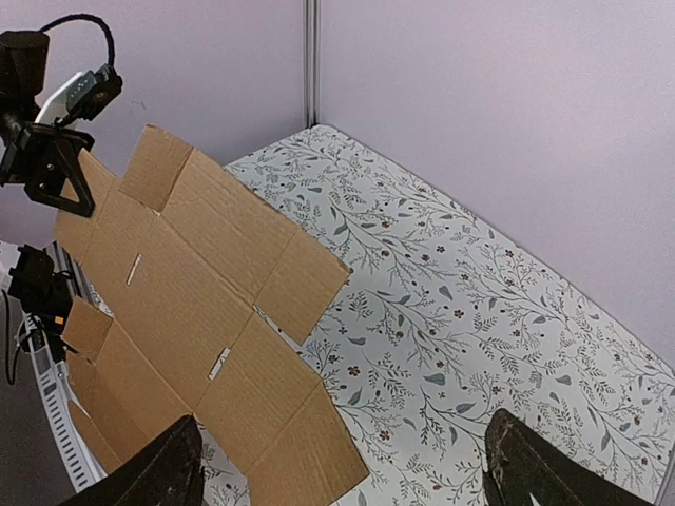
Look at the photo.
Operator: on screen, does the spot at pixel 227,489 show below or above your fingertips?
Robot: Below.
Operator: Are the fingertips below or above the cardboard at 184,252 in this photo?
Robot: Below.
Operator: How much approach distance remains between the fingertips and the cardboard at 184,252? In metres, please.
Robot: ~0.145 metres.
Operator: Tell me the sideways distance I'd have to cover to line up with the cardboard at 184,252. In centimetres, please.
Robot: Left by 10.6 centimetres.
